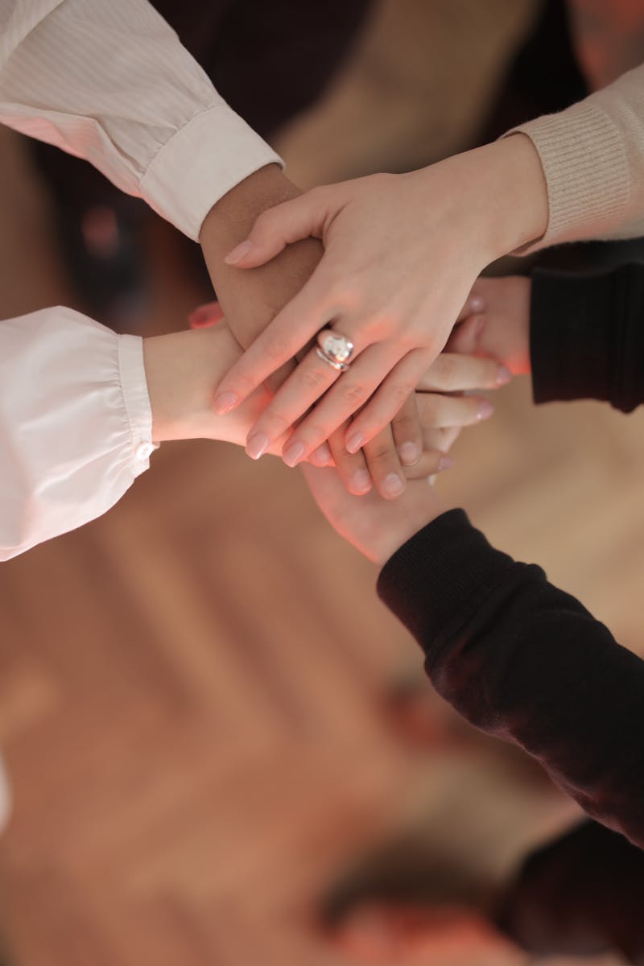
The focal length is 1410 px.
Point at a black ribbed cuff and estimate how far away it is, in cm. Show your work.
Pixel: (441, 575)
Opposite edges: (400, 618), (482, 533)
Span in the image = √((482 - 400)² + (618 - 533)²) = 118 px
Actual span ≈ 6.5 cm
Depth = focal length × actual span / span in the image = 1410 × 6.5 / 118 = 77.7 cm
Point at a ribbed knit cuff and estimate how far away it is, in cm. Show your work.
Pixel: (580, 173)
Opposite edges: (576, 105), (582, 238)
Span in the image = √((582 - 576)² + (238 - 105)²) = 133 px
Actual span ≈ 7.3 cm
Depth = focal length × actual span / span in the image = 1410 × 7.3 / 133 = 77.4 cm
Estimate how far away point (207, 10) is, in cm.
91.1
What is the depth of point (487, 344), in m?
0.869
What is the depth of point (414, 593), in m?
0.769
